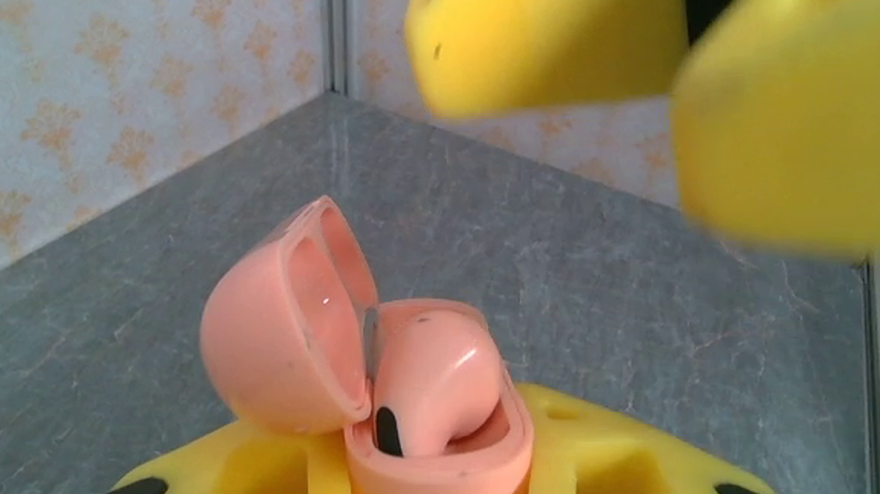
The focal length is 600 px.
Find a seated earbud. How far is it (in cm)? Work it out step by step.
Location: (440, 368)
Opposite edges: (375, 383), (501, 383)
Size in pixels = 501 − 375 = 126 px
Actual size ≈ 1.4 cm
Distance = focal length × actual size ÷ size in pixels = 600 × 1.4 ÷ 126 = 6.7 cm
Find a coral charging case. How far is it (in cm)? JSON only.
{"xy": [282, 348], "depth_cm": 6.0}
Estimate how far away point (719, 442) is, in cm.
44.3
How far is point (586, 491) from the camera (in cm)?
6.8
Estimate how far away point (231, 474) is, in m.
0.07
